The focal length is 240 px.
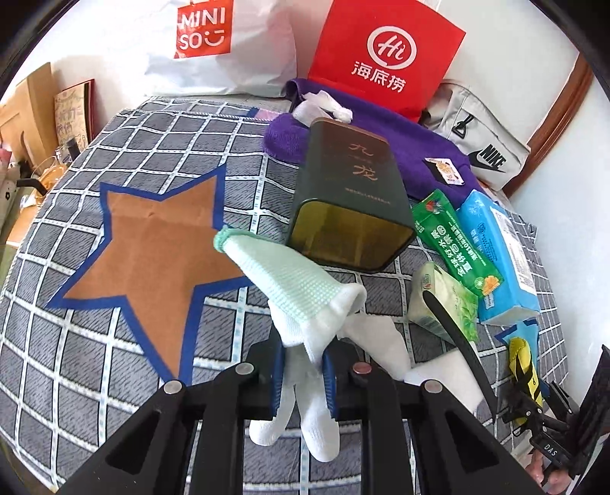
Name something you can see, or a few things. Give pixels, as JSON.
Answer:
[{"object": "bed", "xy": [114, 381]}]

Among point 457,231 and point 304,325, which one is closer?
point 304,325

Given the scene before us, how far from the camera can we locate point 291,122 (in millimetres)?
205

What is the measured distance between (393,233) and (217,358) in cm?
13.1

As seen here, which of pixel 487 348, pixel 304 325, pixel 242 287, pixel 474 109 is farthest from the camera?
pixel 474 109

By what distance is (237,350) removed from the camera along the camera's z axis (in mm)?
128

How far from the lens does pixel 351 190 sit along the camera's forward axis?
0.134 m

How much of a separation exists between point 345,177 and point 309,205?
34mm

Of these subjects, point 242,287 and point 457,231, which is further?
point 457,231

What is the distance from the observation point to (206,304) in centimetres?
13.7

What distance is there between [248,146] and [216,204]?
0.300 ft

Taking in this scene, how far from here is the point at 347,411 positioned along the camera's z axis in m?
0.063

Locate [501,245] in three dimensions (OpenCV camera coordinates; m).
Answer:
(0.214, -0.020, 0.181)

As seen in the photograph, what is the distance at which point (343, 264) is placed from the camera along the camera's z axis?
18.0 cm

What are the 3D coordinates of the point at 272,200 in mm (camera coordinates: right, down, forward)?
(-24, -54, 190)

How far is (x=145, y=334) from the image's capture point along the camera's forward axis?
11.6cm

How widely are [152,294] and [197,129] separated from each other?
205 mm

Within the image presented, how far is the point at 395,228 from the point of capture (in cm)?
13.5
